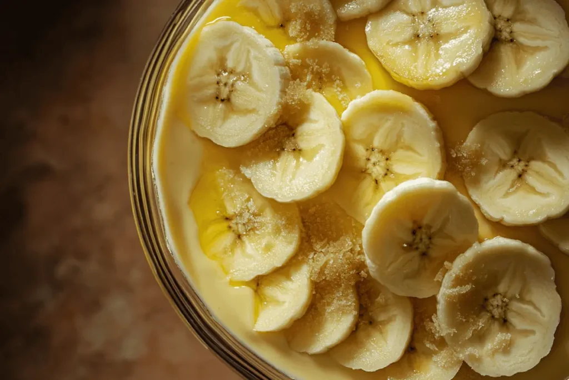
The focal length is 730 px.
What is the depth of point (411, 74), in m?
0.187
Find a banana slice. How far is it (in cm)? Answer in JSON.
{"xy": [385, 149], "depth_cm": 18.9}
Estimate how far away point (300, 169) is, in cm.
18.8
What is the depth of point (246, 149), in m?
0.193
